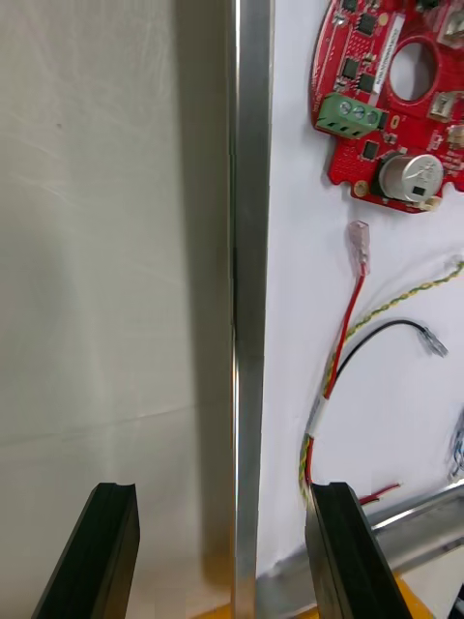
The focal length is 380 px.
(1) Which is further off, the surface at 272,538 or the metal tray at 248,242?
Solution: the surface at 272,538
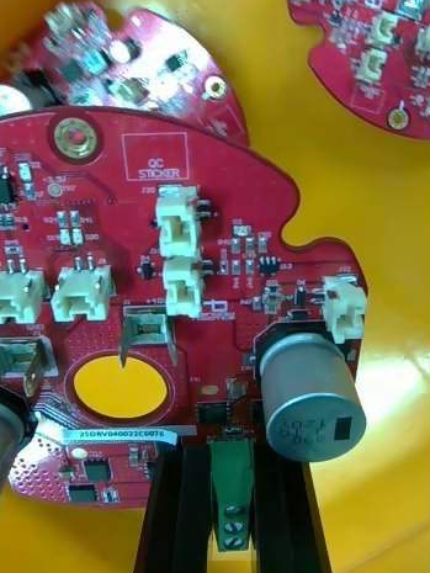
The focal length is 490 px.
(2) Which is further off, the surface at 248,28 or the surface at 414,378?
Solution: the surface at 414,378
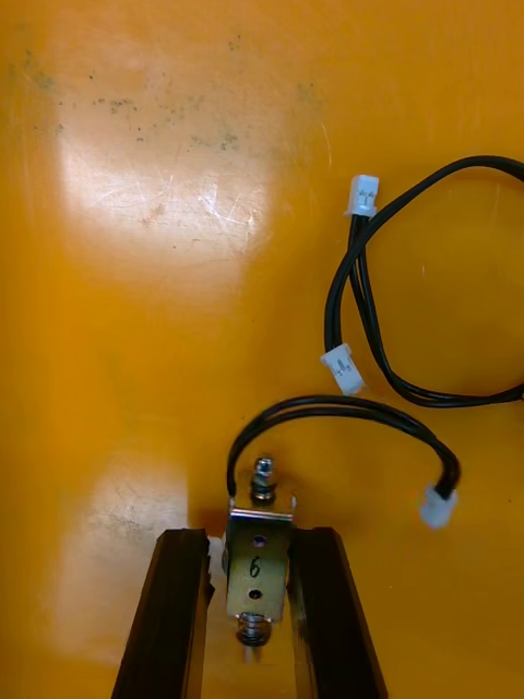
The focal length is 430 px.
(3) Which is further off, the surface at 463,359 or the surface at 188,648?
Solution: the surface at 463,359
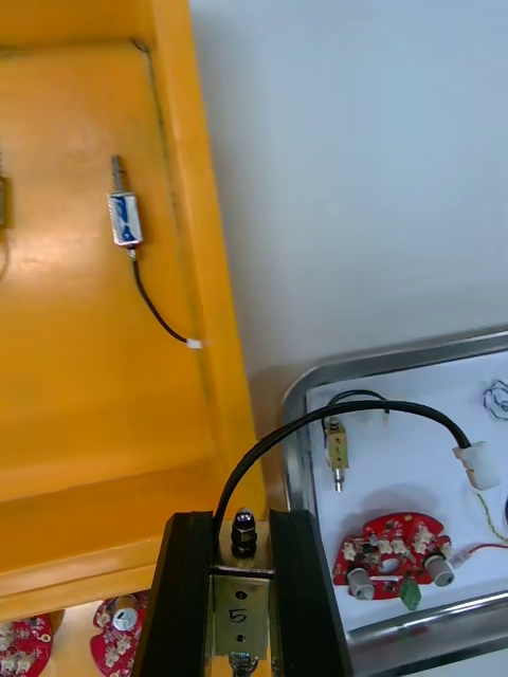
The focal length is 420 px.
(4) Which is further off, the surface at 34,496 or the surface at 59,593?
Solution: the surface at 34,496
